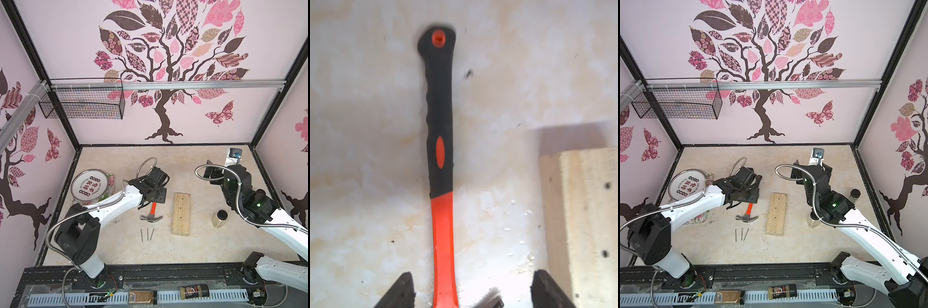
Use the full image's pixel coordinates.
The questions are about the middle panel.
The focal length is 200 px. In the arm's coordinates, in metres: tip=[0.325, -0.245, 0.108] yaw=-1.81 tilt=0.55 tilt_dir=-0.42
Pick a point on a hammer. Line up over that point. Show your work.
Hammer: pixel (442, 199)
Spot straight below the gripper: (459, 234)
Gap right in the picture ≈ -0.016 m
Gap up in the picture ≈ 0.033 m
Picture right, in the arm's axes = (cos(yaw), sin(yaw)) = (cos(-1.81), sin(-1.81)) = (-0.237, -0.972)
Picture up, in the arm's axes = (-sin(yaw), cos(yaw)) = (0.972, -0.237)
Move = gap right × picture right + gap up × picture up = -0.016 × (-0.237, -0.972) + 0.033 × (0.972, -0.237) = (0.036, 0.008) m
Goal = tip + move = (0.325, -0.245) + (0.036, 0.008) = (0.361, -0.237) m
Distance to move = √(0.036² + 0.008²) = 0.037 m
Lined up before the move (within 0.02 m)? 0.037 ≥ 0.02, so no
